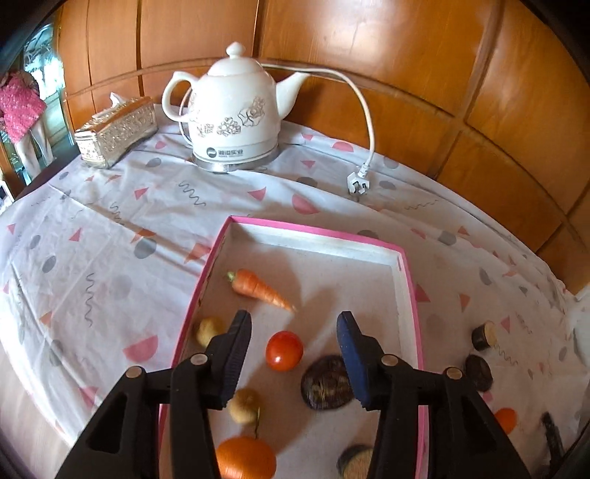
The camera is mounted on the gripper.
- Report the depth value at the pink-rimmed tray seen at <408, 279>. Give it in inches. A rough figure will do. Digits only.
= 8
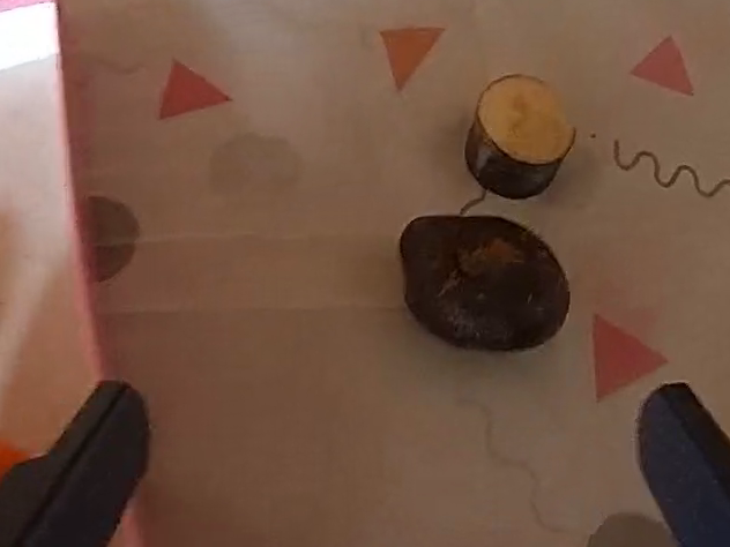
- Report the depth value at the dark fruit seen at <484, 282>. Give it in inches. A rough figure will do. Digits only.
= 7
